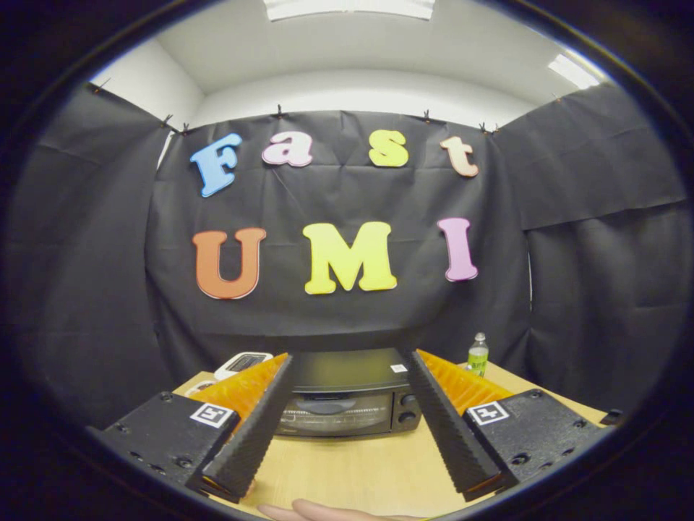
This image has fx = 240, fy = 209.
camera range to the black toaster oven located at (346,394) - 14 inches.
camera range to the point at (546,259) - 33 inches.
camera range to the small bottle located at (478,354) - 21 inches.
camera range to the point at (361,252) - 37 inches.
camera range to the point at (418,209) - 41 inches.
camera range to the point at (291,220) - 37 inches.
